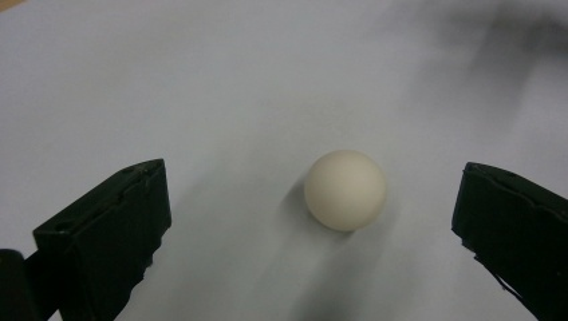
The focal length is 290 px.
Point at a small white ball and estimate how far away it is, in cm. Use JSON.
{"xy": [346, 182], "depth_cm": 12.9}
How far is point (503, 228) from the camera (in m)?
0.070
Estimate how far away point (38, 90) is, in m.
0.210
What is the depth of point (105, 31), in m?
0.251
